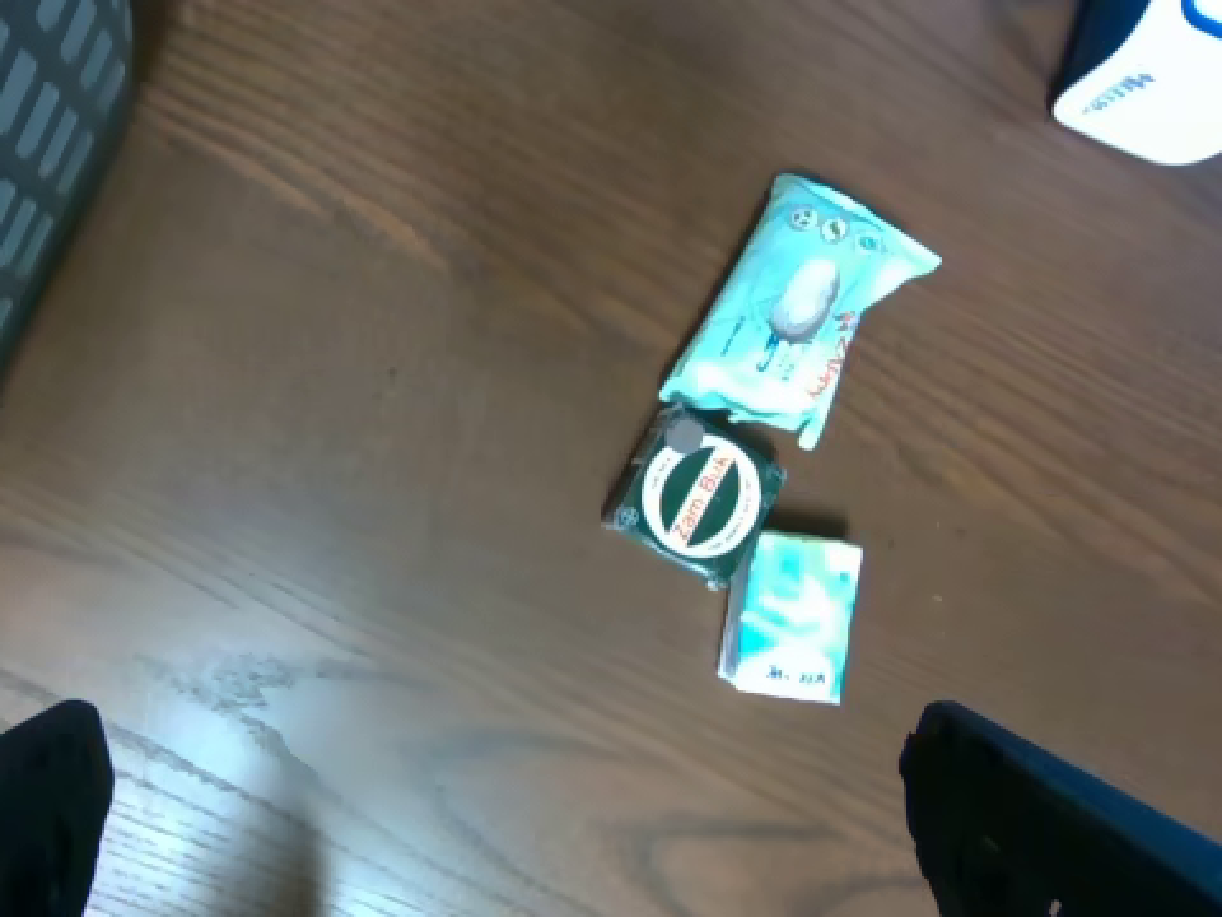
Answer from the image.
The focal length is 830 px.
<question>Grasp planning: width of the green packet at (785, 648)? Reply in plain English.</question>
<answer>roughly 2.2 inches</answer>
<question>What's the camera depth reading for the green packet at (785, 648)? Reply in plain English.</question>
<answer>Looks like 14.8 inches.</answer>
